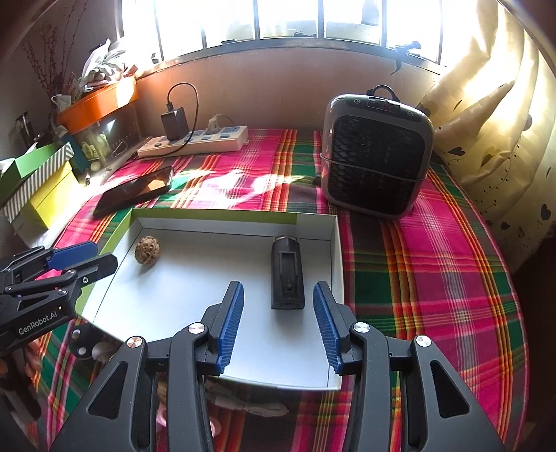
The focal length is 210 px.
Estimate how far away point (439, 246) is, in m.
0.203
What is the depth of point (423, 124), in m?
0.145
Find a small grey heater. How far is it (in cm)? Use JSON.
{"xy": [377, 156], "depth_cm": 18.2}
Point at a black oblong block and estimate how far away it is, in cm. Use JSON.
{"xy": [287, 275], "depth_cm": 16.8}
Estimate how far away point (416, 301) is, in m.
0.163
